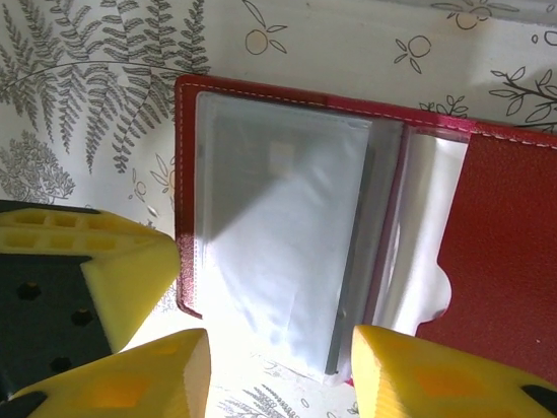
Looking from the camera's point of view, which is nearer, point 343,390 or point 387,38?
point 387,38

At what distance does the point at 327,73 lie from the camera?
0.396 feet

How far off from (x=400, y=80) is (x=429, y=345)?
71mm

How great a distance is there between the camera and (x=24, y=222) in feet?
0.47

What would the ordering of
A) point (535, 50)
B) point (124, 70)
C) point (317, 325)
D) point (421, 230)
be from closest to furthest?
point (535, 50)
point (421, 230)
point (317, 325)
point (124, 70)

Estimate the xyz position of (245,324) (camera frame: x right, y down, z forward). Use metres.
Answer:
(-0.013, 0.045, 0.157)

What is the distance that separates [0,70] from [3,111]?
0.02m

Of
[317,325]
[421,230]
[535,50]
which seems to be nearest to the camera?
[535,50]

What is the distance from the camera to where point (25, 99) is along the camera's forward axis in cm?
20.3

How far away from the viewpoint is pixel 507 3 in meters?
0.09

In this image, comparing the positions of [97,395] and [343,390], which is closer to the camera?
[97,395]

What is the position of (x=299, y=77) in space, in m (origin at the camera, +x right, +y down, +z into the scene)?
(0.007, -0.042, 0.125)

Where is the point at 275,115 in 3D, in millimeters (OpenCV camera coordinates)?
(-1, -29, 123)

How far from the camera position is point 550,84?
3.72 inches

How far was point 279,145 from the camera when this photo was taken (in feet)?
0.41

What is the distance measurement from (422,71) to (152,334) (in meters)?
0.18

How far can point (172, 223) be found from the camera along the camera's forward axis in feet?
0.58

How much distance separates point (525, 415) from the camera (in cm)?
5.7

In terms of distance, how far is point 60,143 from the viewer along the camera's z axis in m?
0.20

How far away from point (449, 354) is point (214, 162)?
0.09 metres

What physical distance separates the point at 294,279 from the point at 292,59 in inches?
2.88

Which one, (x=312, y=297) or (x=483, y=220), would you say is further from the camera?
(x=312, y=297)
